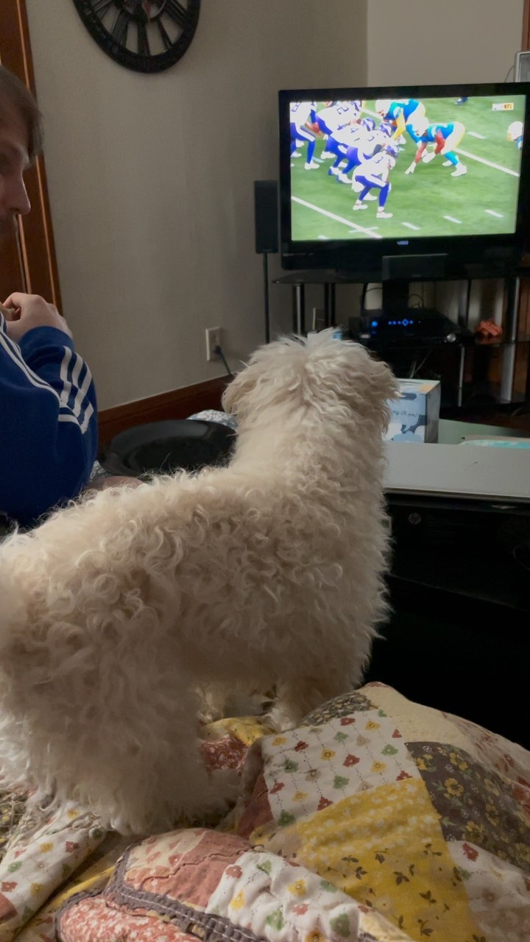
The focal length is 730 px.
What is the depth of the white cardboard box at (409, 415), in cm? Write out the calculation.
Opposite edges: (413, 379), (413, 442)
True span ≈ 15.3 cm
Apparent span = 442 - 379 = 63 px
Distance from the camera = focal length × true span / apparent span = 730 × 15.3 / 63 = 177.3 cm
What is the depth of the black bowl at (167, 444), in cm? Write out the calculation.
Opposite edges: (100, 460), (235, 436)
True span ≈ 31.5 cm
Apparent span = √((235 - 100)² + (460 - 436)²) = 137 px
Distance from the camera = focal length × true span / apparent span = 730 × 31.5 / 137 = 167.8 cm
